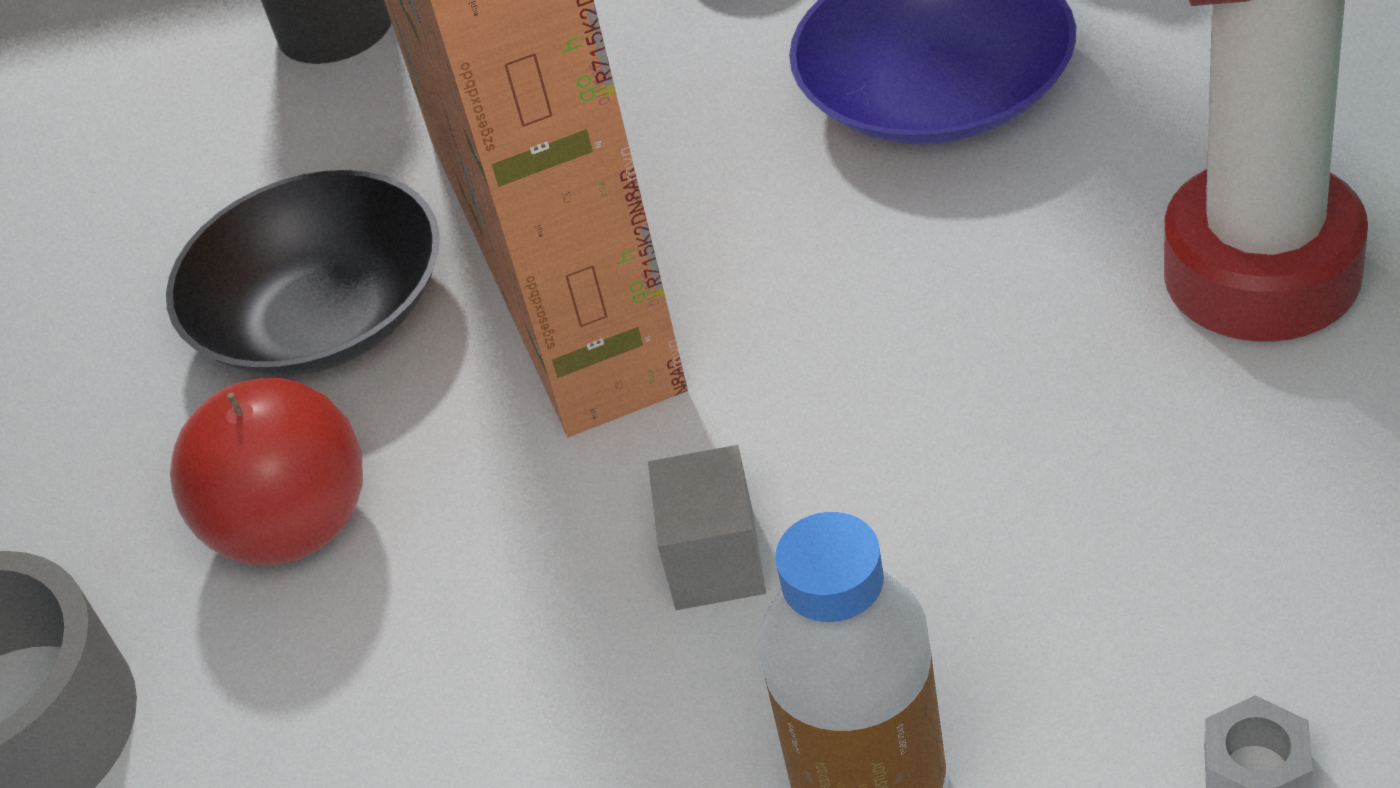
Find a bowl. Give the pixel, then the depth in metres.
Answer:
[930,63], 0.925 metres

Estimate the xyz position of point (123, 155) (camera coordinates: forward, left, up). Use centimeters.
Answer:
(98.1, 27.7, 11.4)

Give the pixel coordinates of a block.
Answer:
(706,527)

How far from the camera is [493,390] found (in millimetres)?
834

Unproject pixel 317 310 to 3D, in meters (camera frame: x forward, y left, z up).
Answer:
(0.878, 0.164, 0.036)

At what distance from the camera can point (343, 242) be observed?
900 millimetres

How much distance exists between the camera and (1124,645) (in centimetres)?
70.3

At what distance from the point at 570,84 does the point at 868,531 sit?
0.203 metres

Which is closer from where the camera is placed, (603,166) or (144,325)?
(603,166)

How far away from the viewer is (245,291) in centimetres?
88.9

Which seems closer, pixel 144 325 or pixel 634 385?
pixel 634 385

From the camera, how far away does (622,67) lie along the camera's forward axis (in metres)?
0.965

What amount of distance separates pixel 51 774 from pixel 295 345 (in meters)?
0.223

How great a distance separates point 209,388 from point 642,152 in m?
0.218

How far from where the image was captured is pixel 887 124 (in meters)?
0.901

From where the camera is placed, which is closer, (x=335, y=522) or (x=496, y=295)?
(x=335, y=522)

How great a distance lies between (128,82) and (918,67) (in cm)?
39.6

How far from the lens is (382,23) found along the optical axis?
3.312ft

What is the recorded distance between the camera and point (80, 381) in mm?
878
